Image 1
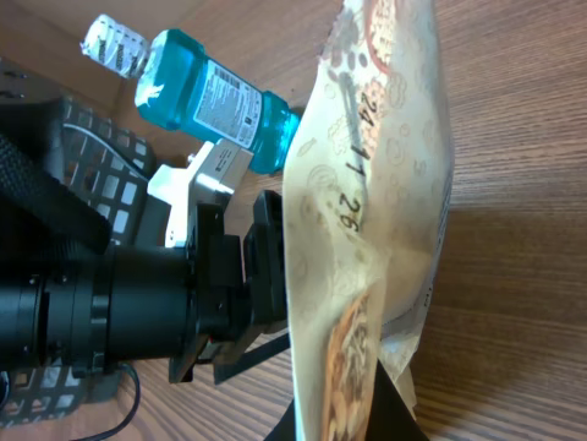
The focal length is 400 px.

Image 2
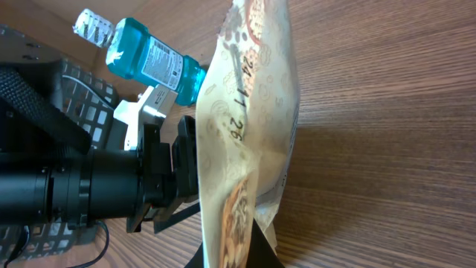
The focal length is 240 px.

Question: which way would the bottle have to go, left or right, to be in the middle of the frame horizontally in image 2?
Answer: right

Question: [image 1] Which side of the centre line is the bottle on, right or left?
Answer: left

